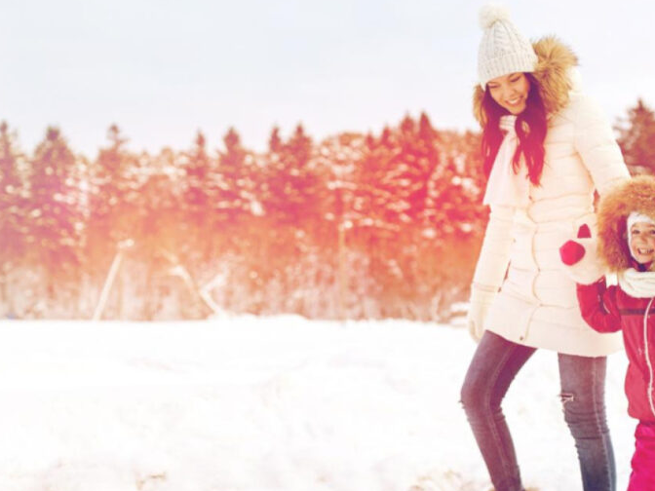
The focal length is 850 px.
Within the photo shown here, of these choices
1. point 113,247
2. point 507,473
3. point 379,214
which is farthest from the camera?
point 113,247

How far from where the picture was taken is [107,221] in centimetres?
4416

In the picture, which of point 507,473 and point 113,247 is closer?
point 507,473

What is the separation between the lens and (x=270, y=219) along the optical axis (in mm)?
41075

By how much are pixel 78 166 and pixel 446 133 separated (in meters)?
19.8

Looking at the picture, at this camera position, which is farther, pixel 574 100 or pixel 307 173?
pixel 307 173

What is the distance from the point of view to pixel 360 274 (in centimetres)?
4102

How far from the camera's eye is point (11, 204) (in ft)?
141

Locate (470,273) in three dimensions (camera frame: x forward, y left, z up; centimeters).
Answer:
(3698, -606, -116)

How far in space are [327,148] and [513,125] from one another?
1579 inches

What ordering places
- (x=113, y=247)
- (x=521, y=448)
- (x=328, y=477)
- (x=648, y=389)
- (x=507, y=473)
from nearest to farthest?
(x=648, y=389) → (x=507, y=473) → (x=328, y=477) → (x=521, y=448) → (x=113, y=247)

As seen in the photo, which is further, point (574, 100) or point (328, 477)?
point (328, 477)

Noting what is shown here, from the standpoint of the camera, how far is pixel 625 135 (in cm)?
3028

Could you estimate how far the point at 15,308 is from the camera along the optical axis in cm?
4455

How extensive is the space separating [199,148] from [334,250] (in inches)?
344

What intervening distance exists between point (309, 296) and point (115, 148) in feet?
44.5

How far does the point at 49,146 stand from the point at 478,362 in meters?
44.0

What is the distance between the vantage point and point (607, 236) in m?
3.39

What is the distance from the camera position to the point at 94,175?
44.7 meters

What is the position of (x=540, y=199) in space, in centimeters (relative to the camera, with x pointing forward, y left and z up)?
(385, -94, 21)

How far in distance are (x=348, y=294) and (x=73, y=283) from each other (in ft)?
47.1

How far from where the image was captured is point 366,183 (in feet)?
125

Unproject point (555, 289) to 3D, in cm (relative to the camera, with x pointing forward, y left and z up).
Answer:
(372, -97, -19)
